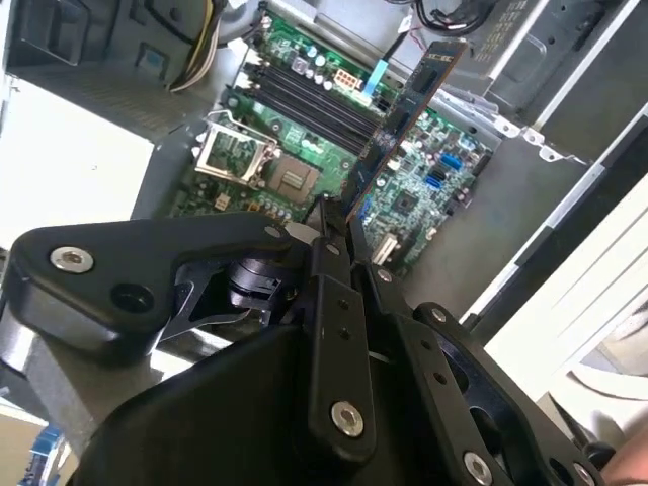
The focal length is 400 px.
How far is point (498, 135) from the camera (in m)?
0.381
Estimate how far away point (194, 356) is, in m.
0.299
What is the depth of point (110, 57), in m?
0.340
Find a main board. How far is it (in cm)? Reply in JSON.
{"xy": [294, 173], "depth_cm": 38.8}
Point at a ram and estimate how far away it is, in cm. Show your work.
Position in the image: (410, 106)
Edges: (343, 199), (451, 42)
Span in pixels = sqrt((451 - 343)**2 + (199 - 42)**2) = 191 px
Physical span ~ 6.8 cm
Distance = focal length * physical span / span in pixels = 400 * 6.8 / 191 = 14.2 cm
